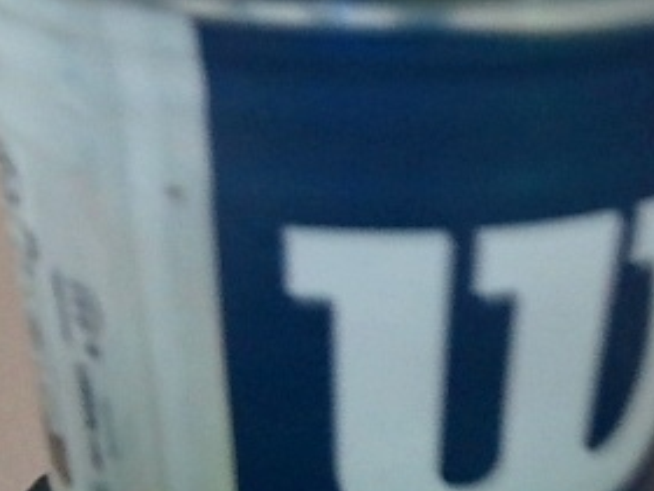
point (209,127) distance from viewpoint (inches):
3
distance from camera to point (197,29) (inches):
3
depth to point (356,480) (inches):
3
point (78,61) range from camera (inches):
3
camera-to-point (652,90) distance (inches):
3
